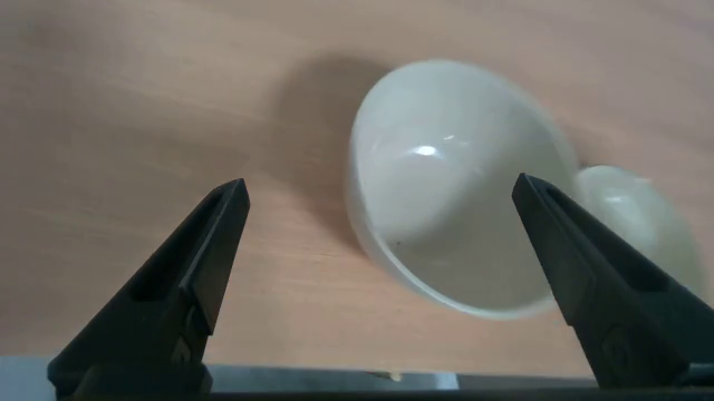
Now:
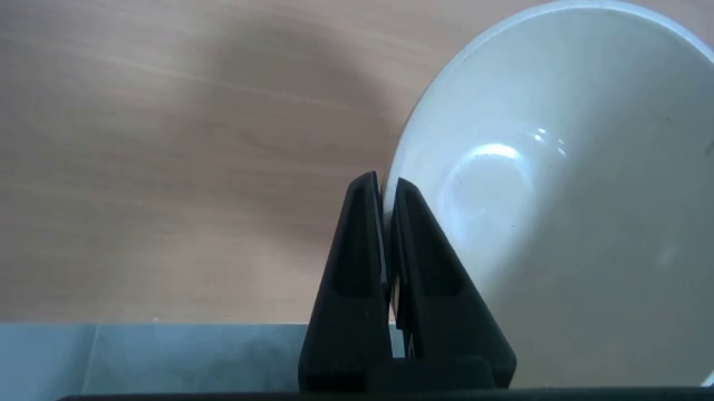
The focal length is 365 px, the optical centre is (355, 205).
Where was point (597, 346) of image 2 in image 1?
out of view
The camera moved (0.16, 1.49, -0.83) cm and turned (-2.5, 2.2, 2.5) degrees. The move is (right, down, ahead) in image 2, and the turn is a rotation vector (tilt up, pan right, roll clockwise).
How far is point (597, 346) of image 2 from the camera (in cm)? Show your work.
Match in image 1: out of view, so can't triangulate
Depth ≈ 15.3 cm
